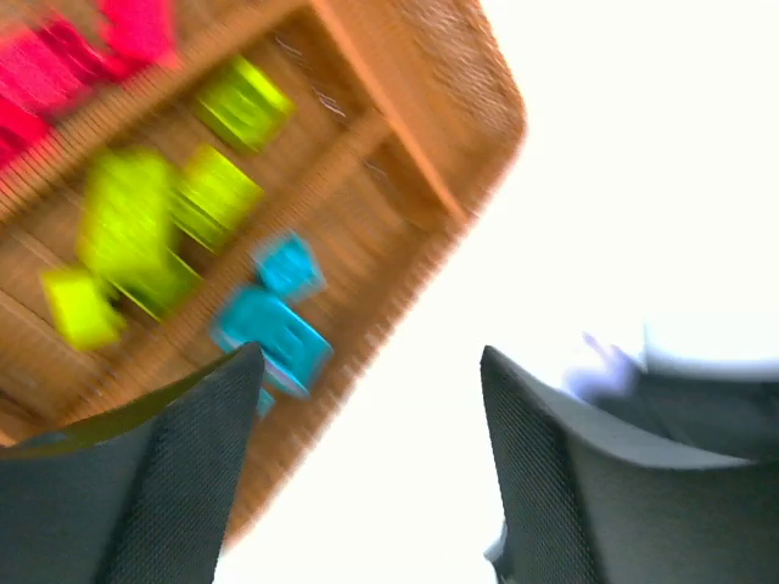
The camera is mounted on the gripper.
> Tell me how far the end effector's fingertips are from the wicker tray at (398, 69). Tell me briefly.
I'd put it at 29.3 centimeters.
